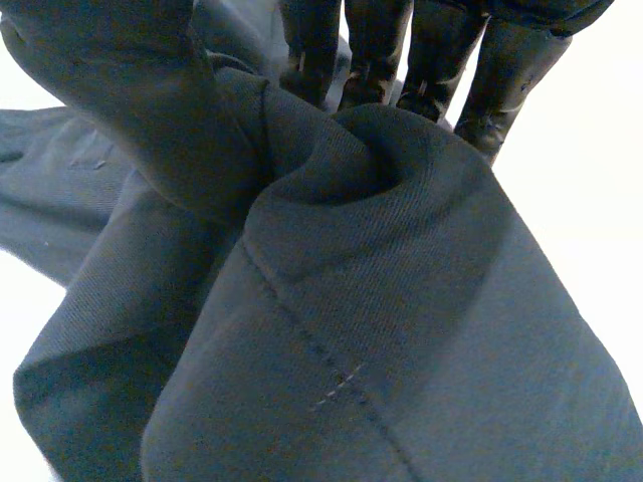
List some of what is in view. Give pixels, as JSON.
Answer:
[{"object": "shorts", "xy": [382, 332]}]

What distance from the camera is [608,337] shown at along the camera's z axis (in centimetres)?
44.3

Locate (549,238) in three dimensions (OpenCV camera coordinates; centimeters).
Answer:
(27.9, 0.1, 47.5)

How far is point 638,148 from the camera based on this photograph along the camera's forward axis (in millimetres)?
422

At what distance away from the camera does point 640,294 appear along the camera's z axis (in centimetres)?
44.7

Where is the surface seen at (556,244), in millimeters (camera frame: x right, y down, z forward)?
(287, 8, 473)

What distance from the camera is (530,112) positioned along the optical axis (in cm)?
45.8

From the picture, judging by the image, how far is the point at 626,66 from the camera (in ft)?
1.354

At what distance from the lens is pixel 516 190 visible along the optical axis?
48.0cm

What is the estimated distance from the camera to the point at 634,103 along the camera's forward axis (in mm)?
416

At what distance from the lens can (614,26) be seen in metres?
0.409
